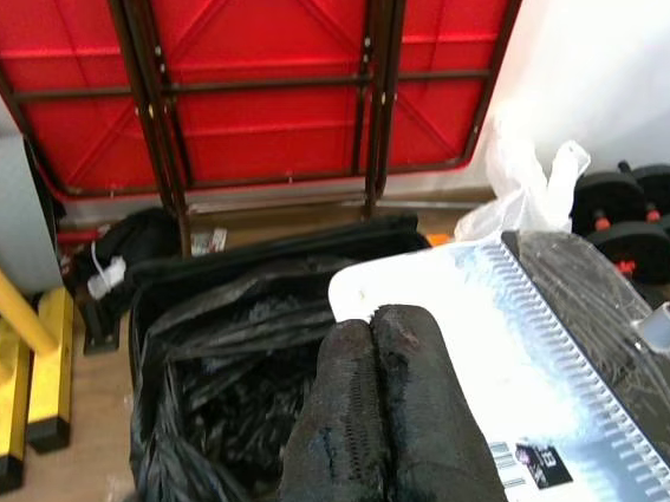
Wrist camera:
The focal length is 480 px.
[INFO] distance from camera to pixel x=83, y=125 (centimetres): 87.0
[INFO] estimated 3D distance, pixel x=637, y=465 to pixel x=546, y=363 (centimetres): 8.3
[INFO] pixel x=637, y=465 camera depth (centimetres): 29.2
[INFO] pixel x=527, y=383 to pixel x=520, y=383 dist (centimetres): 0.5
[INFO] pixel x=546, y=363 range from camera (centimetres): 35.0
